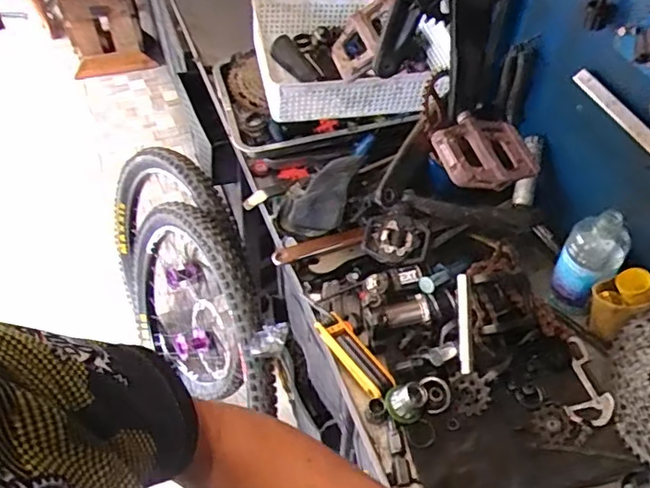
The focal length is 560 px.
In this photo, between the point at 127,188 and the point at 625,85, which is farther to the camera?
the point at 127,188

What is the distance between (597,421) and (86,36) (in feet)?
7.868

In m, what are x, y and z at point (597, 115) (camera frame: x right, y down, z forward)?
(0.369, -0.174, 0.754)

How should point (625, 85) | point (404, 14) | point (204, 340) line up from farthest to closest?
point (204, 340) → point (625, 85) → point (404, 14)

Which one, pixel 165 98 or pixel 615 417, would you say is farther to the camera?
pixel 165 98

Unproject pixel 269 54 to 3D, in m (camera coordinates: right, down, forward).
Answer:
(-0.100, -0.338, 0.996)

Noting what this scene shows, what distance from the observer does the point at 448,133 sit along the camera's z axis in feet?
2.117

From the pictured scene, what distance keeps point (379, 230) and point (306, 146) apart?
0.207 meters

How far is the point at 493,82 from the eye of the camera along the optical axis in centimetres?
91.3

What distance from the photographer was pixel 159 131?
7.534 ft

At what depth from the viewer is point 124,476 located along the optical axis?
32.7 centimetres

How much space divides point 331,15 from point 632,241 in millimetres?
633

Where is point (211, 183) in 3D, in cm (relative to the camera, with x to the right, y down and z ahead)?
(-26.3, -13.9, 128.6)

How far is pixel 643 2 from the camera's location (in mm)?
622

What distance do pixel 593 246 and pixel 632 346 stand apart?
0.442 ft

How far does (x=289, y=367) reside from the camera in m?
1.076

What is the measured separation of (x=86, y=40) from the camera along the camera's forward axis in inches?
92.50

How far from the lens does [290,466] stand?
43.7 centimetres

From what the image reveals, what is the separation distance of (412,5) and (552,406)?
0.515 meters

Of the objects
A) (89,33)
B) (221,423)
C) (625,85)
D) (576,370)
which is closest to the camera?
(221,423)

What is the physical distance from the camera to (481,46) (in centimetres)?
62.3

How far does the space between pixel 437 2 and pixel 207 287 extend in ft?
3.638

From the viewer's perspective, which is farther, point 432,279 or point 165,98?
point 165,98
